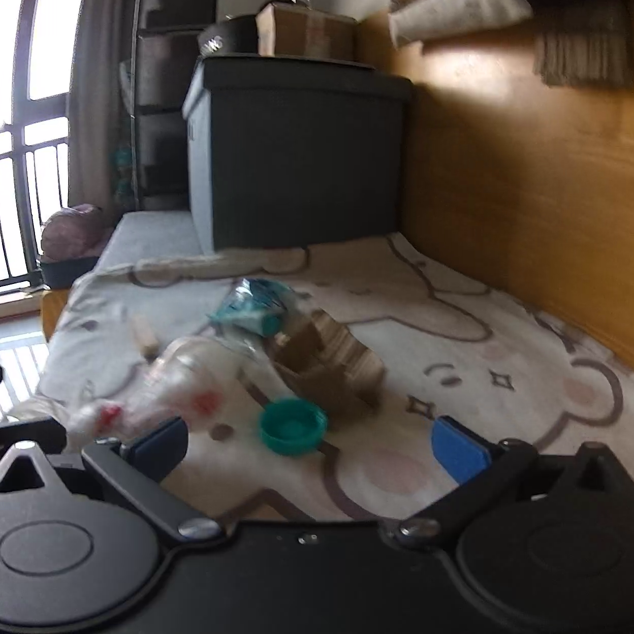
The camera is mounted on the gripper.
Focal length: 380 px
Is the teal cap at 292,425 too wide for the fingers, given they open to 0.03 meters? yes
Regarding the picture, is the grey storage box at 299,161 down or up from the teal cap at 292,425? up
Thinking about the teal cap at 292,425, would the grey storage box at 299,161 need to go farther away from the camera or closer to the camera to end up in the same spot? closer
